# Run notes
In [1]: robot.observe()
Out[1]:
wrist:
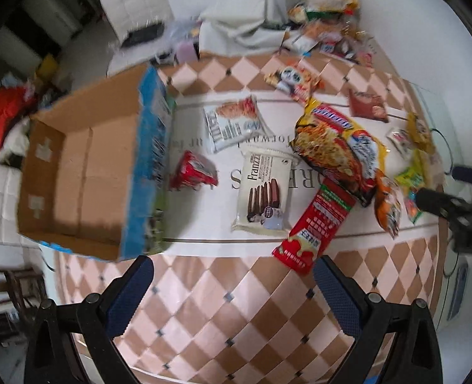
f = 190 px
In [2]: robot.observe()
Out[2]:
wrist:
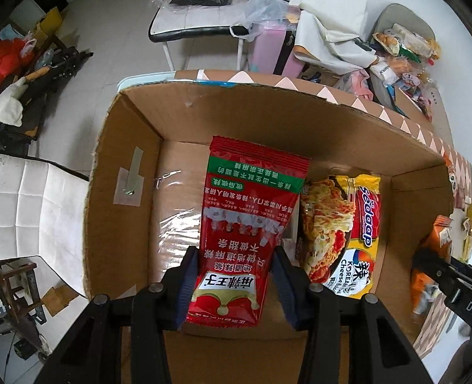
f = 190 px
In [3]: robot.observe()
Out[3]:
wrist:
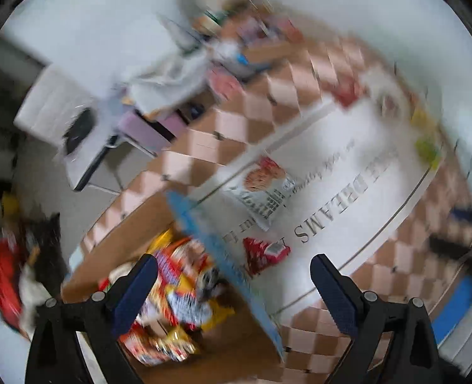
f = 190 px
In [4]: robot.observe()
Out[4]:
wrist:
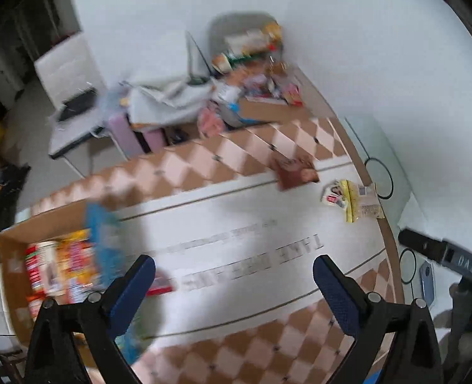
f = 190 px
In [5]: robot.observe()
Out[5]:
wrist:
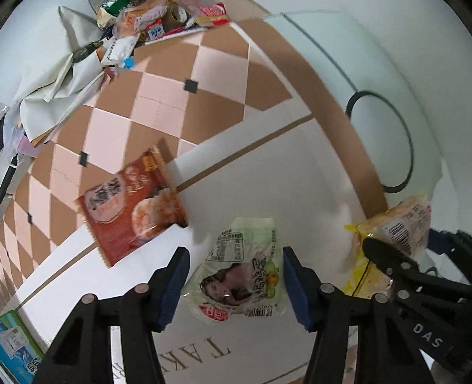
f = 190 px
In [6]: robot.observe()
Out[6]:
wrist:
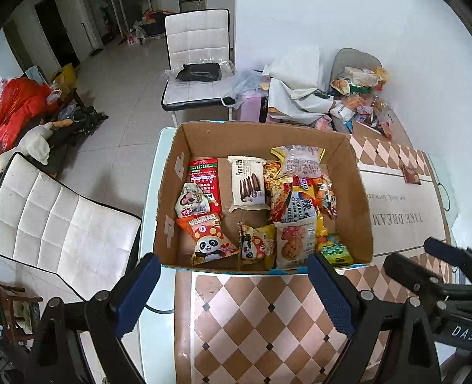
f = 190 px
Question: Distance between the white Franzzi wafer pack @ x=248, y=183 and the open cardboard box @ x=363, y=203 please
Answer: I'd say 21.3 cm.

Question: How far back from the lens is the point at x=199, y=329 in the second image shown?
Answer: Close to 18.8 cm.

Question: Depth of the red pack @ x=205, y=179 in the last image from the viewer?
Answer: About 38.1 cm.

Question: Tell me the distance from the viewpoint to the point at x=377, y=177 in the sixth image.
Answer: That's 42.2 cm.

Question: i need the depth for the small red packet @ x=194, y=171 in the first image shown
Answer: It's 23.4 cm away.

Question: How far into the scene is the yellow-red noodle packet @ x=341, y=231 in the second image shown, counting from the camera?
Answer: 16.7 cm from the camera.

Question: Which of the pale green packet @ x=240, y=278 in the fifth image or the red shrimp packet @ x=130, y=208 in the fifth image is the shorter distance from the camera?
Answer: That's the pale green packet.

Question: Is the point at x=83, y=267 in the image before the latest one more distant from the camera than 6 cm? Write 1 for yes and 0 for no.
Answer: 1

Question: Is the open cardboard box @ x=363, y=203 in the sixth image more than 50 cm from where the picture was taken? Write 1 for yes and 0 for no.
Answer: 0

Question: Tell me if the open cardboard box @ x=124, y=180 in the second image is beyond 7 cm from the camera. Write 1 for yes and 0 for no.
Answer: 1

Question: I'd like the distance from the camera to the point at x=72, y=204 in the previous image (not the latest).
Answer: About 12.6 cm from the camera.

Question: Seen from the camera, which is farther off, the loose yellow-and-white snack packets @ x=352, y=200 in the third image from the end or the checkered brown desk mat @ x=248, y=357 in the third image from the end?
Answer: Probably the loose yellow-and-white snack packets.

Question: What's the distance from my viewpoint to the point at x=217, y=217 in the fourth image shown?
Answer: Roughly 33.2 cm.

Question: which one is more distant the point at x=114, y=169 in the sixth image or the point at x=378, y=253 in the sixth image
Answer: It would be the point at x=114, y=169 in the sixth image.

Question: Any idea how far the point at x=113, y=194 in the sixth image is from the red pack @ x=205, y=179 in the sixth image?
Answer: I get 107.1 cm.

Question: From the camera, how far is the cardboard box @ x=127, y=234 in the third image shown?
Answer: It's 23.1 cm away.

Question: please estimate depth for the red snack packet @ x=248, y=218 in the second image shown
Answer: 10.5 cm.

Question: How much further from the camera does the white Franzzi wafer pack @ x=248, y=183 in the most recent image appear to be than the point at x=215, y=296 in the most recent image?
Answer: Approximately 5.3 cm.

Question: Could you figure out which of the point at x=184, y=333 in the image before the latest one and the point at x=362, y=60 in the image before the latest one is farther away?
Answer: I'd go with the point at x=362, y=60 in the image before the latest one.

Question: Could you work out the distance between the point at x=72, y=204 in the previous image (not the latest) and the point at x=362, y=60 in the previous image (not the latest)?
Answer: Around 34.7 cm, point to point.

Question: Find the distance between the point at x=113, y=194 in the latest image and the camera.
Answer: Close to 112.3 cm.

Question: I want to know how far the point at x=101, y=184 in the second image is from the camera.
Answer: It's 11.0 cm away.

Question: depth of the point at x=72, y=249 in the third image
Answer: I'd say 115.0 cm.

